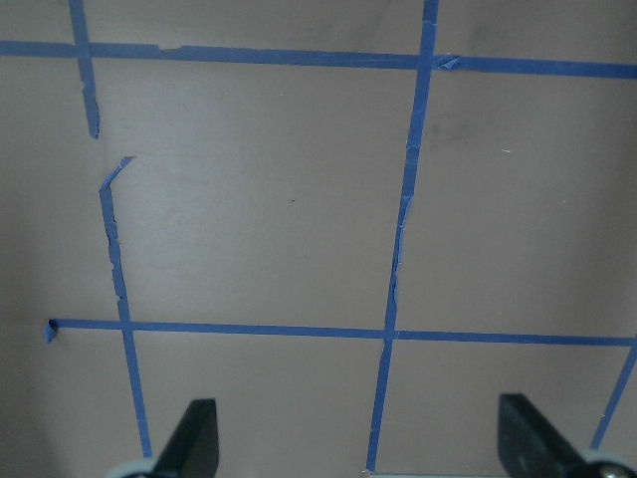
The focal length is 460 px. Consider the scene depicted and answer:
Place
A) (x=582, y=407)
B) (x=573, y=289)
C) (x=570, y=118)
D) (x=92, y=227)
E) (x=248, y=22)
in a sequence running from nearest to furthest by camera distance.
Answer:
1. (x=248, y=22)
2. (x=570, y=118)
3. (x=92, y=227)
4. (x=573, y=289)
5. (x=582, y=407)

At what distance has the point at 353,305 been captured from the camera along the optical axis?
1.371 feet

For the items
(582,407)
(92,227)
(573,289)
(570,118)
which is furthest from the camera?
(582,407)

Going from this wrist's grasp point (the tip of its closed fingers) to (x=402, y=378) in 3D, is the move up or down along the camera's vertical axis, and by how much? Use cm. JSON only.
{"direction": "down", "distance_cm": 7.8}

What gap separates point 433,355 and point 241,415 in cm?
20.4

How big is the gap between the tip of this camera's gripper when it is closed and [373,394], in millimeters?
320

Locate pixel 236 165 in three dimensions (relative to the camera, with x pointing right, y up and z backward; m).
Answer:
(-0.065, 0.059, -0.362)

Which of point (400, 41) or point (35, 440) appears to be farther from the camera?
point (35, 440)

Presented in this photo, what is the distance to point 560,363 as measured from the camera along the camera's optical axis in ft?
1.465

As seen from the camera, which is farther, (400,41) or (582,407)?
(582,407)

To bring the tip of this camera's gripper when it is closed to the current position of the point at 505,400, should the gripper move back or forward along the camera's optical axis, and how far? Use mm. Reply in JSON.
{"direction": "back", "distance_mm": 21}

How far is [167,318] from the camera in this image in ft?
1.387

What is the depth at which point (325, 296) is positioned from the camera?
16.28 inches

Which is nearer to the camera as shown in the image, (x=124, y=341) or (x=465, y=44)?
(x=465, y=44)

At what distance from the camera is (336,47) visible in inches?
12.82

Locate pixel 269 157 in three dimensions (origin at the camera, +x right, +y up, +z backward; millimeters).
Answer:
(-39, 64, -359)

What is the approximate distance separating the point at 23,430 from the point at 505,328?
1.645 feet

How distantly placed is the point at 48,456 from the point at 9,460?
0.045 meters

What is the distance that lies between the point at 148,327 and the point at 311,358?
6.07 inches

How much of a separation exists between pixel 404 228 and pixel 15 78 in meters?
0.315

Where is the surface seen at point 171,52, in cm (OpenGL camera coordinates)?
(-10.5, 13.3, -32.6)

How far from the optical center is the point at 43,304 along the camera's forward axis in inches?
16.36

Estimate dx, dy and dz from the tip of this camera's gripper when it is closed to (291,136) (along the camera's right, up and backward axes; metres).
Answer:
(-0.034, 0.137, -0.192)

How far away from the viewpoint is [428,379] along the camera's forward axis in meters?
0.455

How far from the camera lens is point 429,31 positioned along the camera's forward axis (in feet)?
1.055

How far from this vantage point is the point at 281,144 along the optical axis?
355 millimetres

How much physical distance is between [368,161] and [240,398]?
0.889 feet
